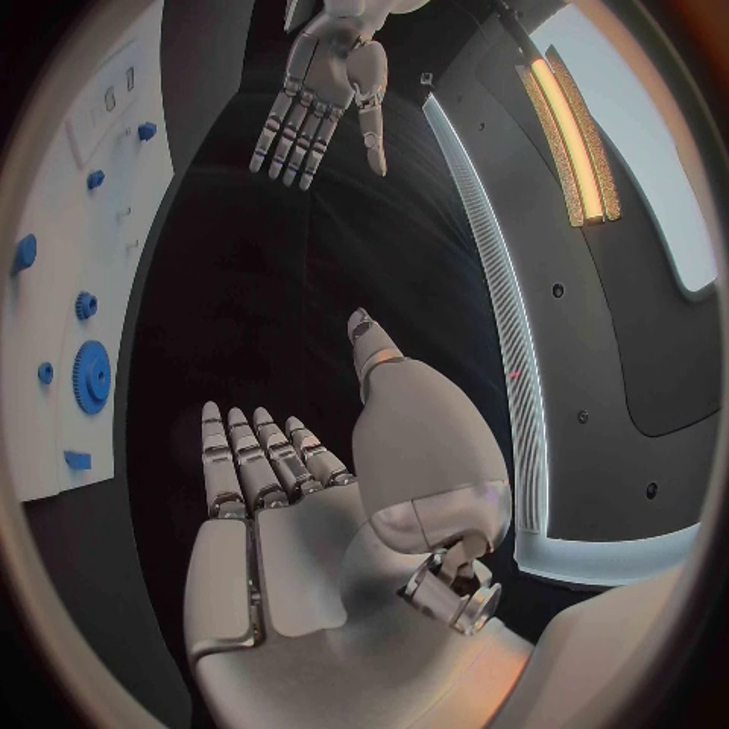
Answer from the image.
What's the depth of pixel <289, 208> in this frame in m? No need to be exact. Leave out the unit.
=> 0.61
From the camera, how far is pixel <237, 254> in m? No need to be exact. Leave out the unit.
=> 0.49
closer one? pixel <416, 252> / pixel <477, 199>
=> pixel <416, 252>
